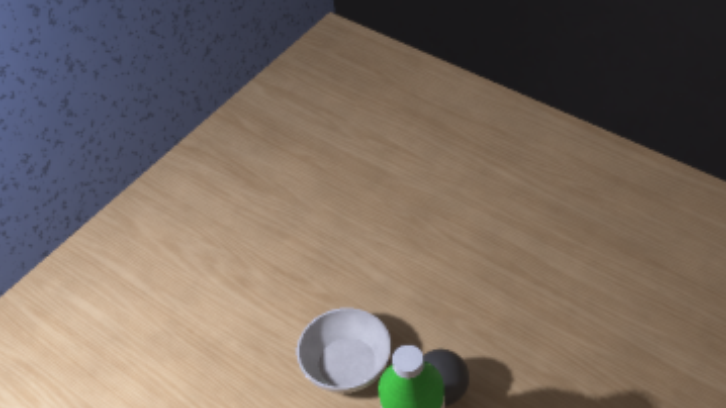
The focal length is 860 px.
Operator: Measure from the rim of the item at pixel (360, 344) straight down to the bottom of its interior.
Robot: About 3.5 centimetres
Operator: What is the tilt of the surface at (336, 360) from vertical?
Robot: About 90 degrees
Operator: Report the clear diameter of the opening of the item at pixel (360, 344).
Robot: About 10.6 centimetres
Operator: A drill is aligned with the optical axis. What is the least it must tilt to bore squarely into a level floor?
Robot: About 41 degrees
